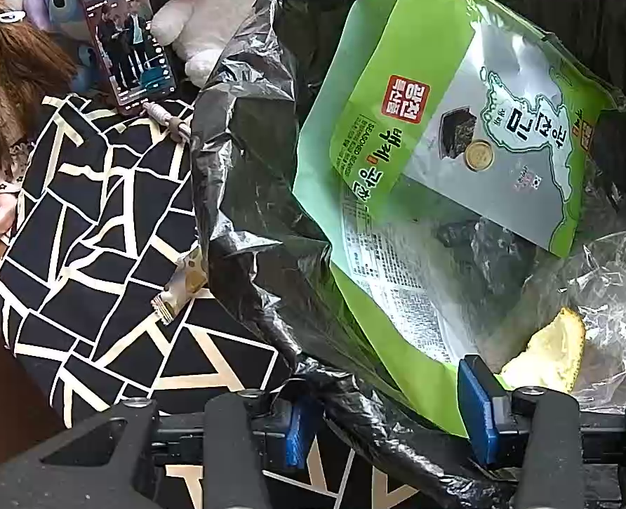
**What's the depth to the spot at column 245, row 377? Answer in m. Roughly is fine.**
Approx. 0.36 meters.

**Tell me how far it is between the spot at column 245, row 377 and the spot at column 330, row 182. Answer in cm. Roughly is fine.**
Approx. 18 centimeters.

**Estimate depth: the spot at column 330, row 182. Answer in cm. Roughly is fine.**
Approx. 24 centimeters.

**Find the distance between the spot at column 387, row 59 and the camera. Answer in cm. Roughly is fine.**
Approx. 21 centimeters.

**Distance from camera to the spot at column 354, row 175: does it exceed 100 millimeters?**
Yes.

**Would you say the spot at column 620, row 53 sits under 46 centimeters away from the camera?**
Yes.

